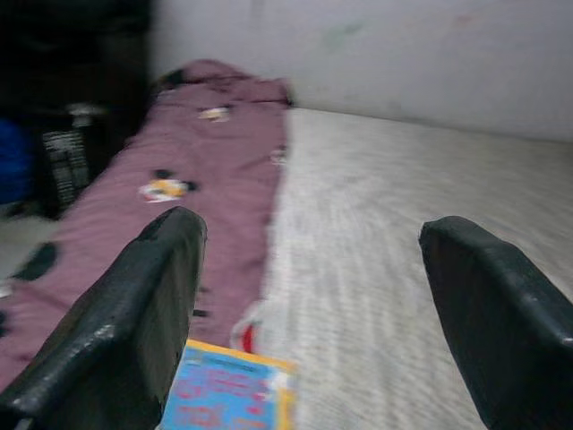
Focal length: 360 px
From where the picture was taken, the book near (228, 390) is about 42.7 cm away.
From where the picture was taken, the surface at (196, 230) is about 9.1 cm away.
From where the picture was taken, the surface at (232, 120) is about 110.1 cm away.
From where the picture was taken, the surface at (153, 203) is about 73.8 cm away.
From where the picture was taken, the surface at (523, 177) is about 113.3 cm away.
